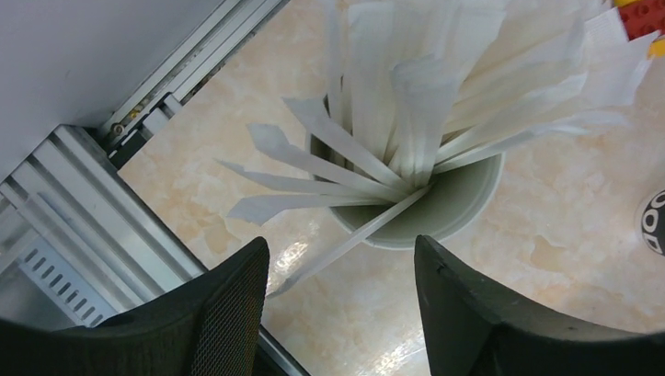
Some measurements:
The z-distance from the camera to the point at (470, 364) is 8.3 cm.
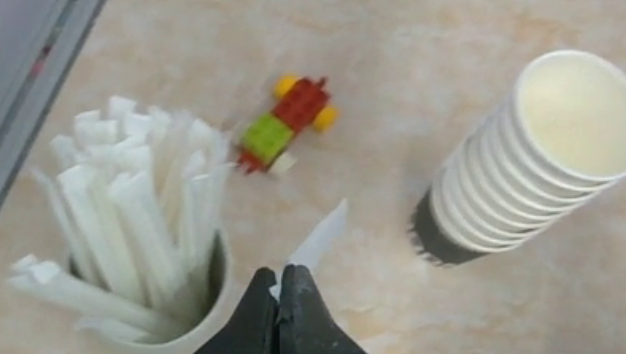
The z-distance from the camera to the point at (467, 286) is 63.0 cm.
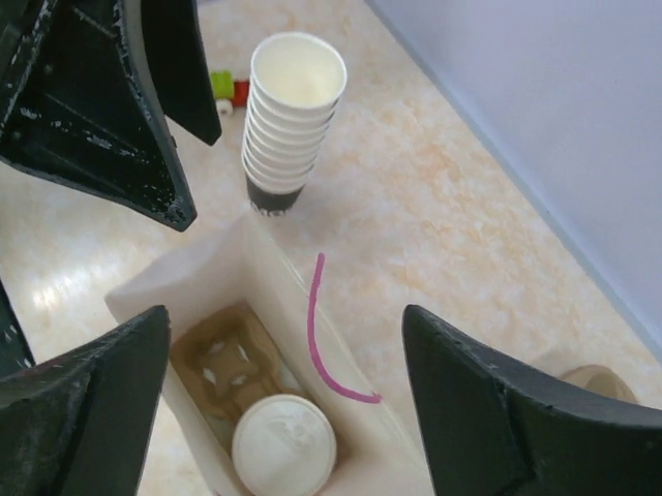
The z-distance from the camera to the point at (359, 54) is 76.2 cm.
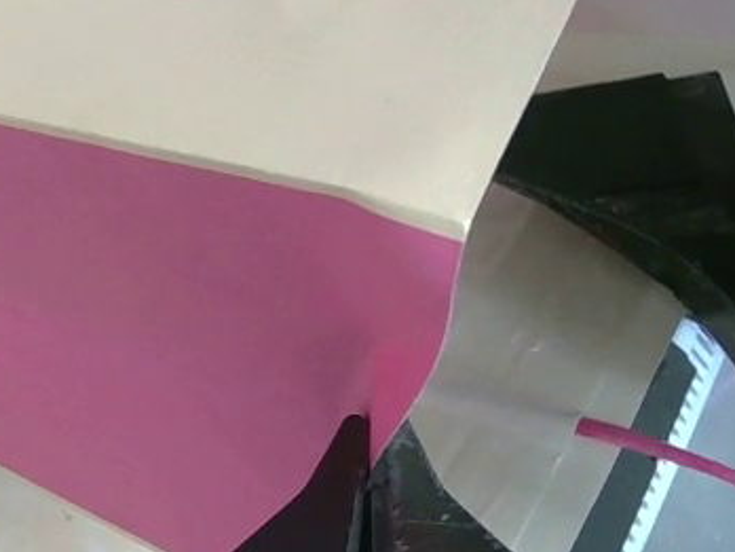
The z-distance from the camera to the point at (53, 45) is 14.1 cm.
